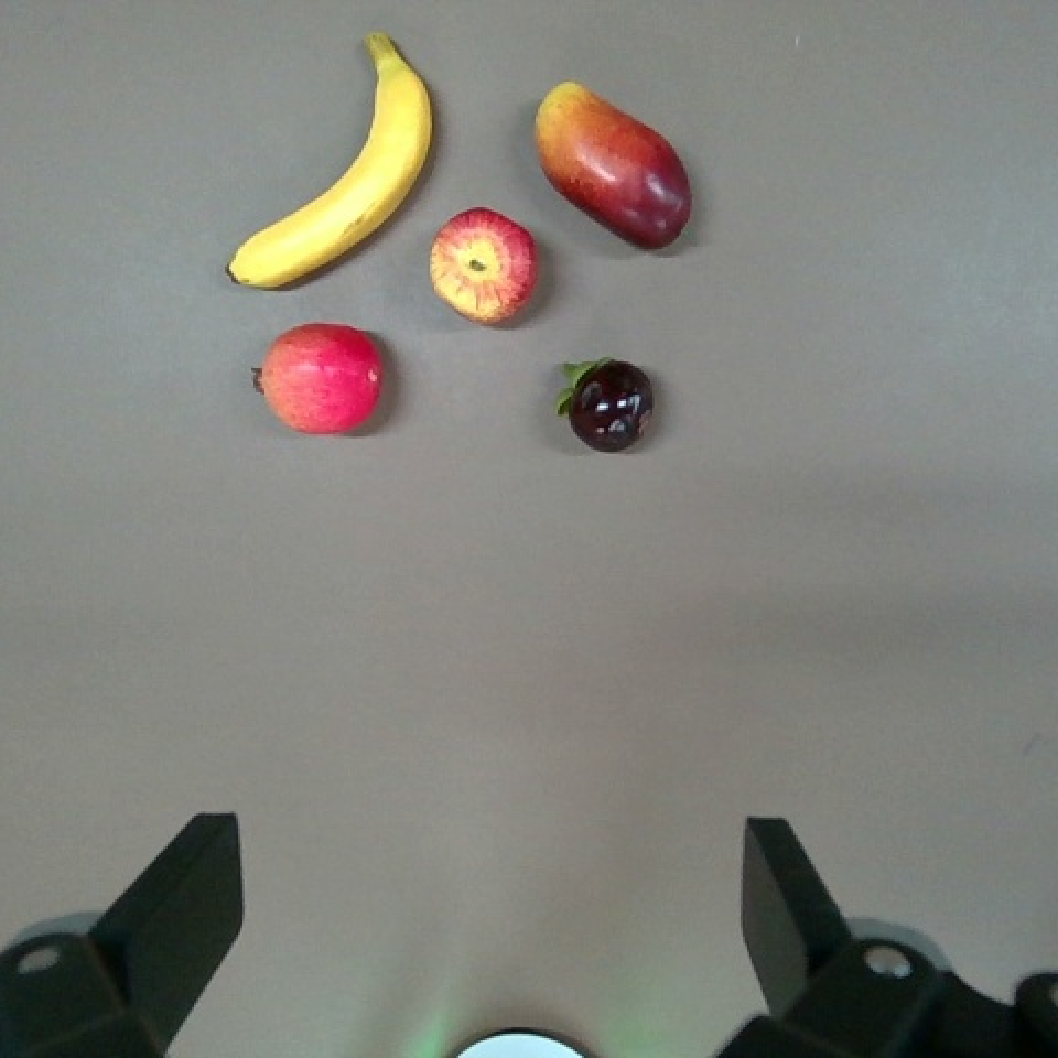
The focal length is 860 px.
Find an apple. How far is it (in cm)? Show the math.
Pixel: (481, 252)
Edges: (435, 241), (534, 290)
Size in pixels = sqrt((534 - 435)^2 + (290 - 241)^2) = 110 px
True size: about 7.0 cm
Depth = focal length * true size / size in pixels = 860 * 7.0 / 110 = 54.7 cm
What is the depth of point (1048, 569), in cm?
61.3
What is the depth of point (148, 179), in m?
0.607
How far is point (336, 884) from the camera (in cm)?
70.4
